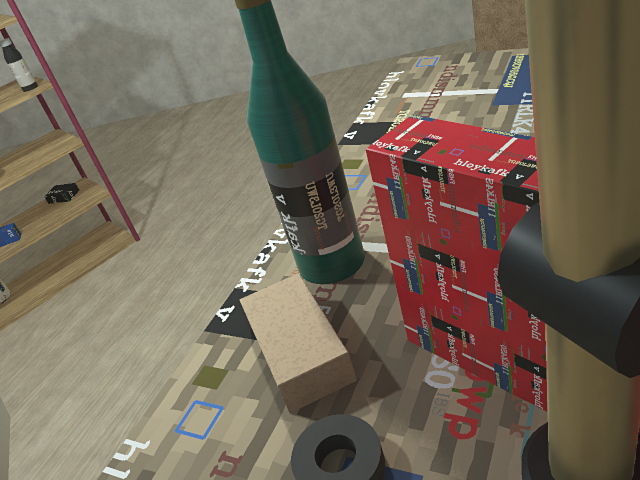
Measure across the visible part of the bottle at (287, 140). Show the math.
True span: about 7.3 cm
Endpoints: (256, 149), (332, 129)
Span in the image = sqrt((332 - 256)^2 + (149 - 129)^2) = 79 px
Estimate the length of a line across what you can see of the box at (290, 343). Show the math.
True span: about 6.4 cm
Endpoints: (264, 356), (331, 326)
Span in the image = sqrt((331 - 264)^2 + (356 - 326)^2) = 73 px
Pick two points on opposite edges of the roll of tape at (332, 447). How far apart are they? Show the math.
True span: about 6.7 cm
Endpoints: (294, 447), (380, 447)
Span in the image = 380 - 294 = 86 px
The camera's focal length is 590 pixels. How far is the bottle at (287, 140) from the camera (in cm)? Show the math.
Distance from the camera = focal length * true span / span in the image = 590 * 7.3 / 79 = 54.5 cm
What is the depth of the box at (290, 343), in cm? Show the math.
Distance from the camera = focal length * true span / span in the image = 590 * 6.4 / 73 = 51.7 cm
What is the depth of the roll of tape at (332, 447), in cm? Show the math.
Distance from the camera = focal length * true span / span in the image = 590 * 6.7 / 86 = 46.0 cm
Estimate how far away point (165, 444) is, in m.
0.514
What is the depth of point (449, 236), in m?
0.413
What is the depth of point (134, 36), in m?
2.736
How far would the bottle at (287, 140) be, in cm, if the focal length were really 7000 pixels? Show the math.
Distance from the camera = focal length * true span / span in the image = 7000 * 7.3 / 79 = 646.8 cm
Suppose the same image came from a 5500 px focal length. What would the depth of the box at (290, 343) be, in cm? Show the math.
Distance from the camera = focal length * true span / span in the image = 5500 * 6.4 / 73 = 482.2 cm
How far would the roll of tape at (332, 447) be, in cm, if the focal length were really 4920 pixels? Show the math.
Distance from the camera = focal length * true span / span in the image = 4920 * 6.7 / 86 = 383.3 cm
